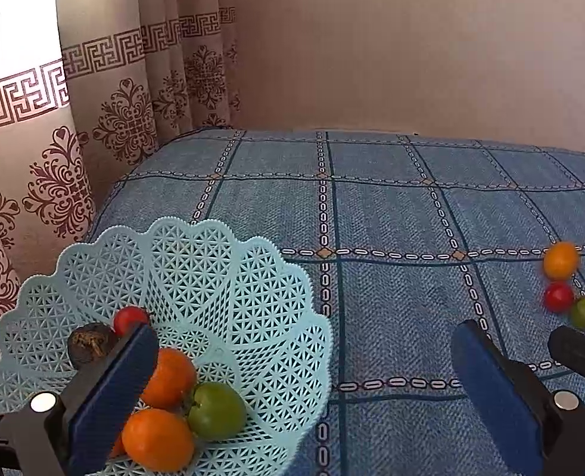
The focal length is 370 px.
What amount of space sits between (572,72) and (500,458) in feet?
4.41

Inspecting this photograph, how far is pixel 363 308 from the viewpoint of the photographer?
27.1cm

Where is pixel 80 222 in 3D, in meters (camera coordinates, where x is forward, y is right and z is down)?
(0.365, -0.240, -0.015)

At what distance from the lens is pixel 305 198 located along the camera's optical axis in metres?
0.38

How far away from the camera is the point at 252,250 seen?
0.825ft

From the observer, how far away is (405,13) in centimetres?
90.6

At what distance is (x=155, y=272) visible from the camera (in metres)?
0.27

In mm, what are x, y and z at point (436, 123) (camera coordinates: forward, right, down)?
(1106, 475, -375)

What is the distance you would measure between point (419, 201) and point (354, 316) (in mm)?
177

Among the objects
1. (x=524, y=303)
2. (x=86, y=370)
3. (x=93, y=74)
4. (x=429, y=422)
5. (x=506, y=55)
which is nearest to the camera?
(x=86, y=370)

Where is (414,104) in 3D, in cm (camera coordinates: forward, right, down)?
(107.9, 39.1, -42.6)

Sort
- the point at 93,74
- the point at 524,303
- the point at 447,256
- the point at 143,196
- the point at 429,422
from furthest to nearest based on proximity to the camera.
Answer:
1. the point at 93,74
2. the point at 143,196
3. the point at 447,256
4. the point at 524,303
5. the point at 429,422

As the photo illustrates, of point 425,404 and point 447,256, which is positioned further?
point 447,256

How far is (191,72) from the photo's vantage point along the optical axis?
2.290ft

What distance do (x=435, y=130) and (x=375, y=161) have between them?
2.629 feet

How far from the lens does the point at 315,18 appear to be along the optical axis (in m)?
0.94

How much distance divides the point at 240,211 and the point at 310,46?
33.17 inches

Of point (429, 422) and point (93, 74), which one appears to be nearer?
point (429, 422)

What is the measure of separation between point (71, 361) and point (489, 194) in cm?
45.5

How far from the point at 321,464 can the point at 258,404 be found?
0.171 ft

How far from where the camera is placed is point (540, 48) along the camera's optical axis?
0.89 metres

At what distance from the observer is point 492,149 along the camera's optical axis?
507 millimetres
